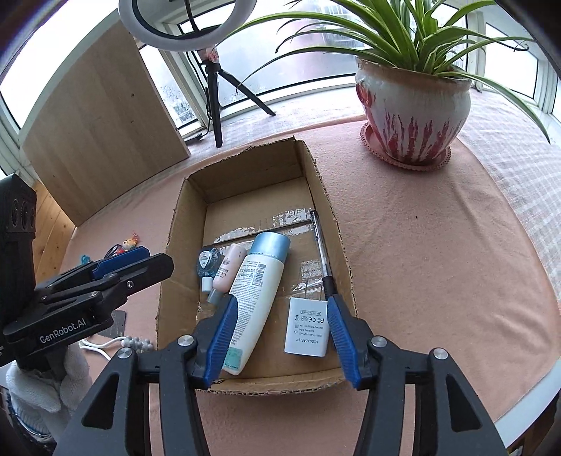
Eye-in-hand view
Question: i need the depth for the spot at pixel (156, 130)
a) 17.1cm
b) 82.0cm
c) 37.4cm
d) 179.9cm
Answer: c

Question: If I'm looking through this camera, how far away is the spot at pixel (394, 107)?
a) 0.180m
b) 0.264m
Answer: a

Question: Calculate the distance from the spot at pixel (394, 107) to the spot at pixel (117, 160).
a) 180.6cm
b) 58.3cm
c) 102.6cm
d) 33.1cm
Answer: b

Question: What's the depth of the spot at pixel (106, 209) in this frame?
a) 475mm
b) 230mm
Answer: a

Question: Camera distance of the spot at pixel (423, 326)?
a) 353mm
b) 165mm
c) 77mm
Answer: b

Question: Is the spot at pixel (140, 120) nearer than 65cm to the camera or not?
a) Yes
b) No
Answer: a

